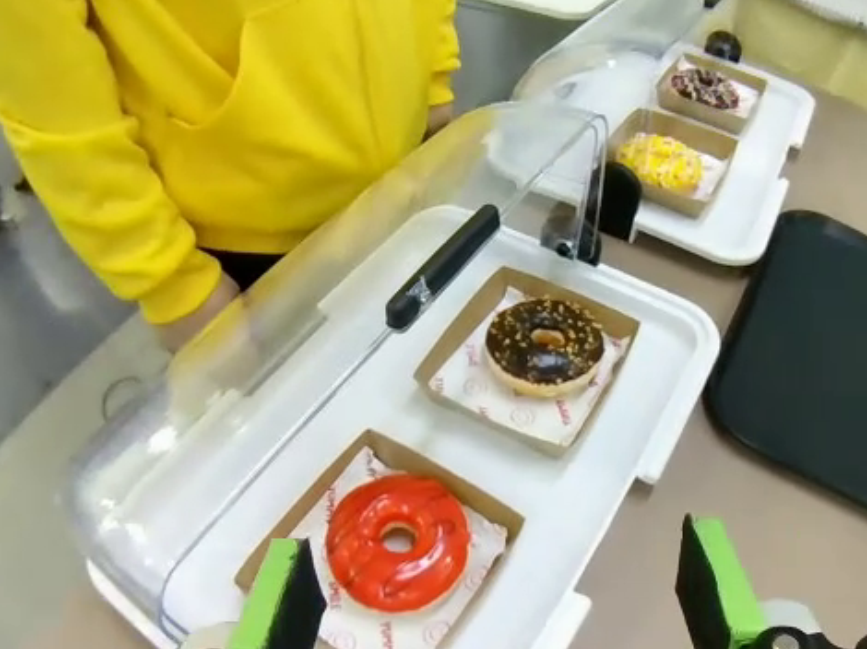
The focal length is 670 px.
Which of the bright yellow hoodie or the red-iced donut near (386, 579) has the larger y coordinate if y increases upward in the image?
The bright yellow hoodie.

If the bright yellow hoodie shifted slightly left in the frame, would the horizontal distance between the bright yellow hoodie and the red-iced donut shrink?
No.

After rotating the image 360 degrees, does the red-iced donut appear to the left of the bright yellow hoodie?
No.

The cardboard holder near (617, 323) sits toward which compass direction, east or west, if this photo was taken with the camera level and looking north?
East.

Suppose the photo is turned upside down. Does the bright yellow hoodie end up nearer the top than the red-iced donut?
No.

